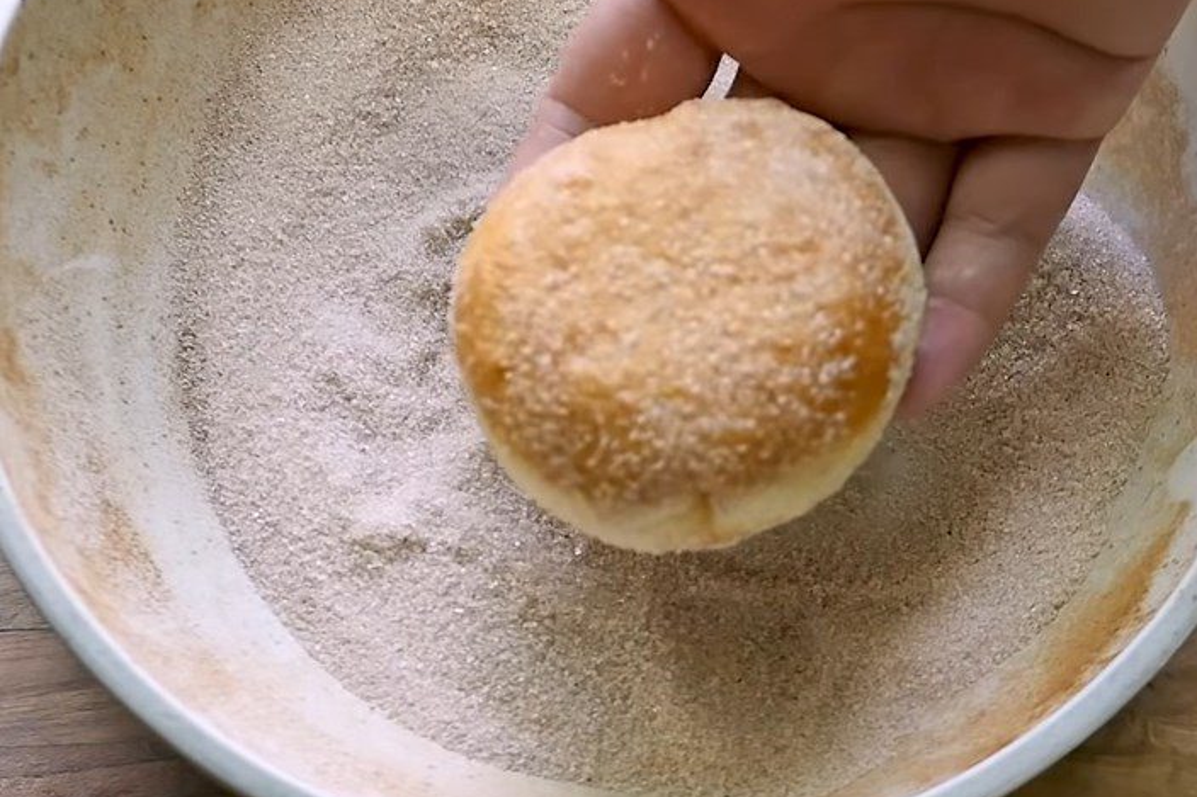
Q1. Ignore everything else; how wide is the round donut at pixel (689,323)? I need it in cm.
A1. 7.5 cm

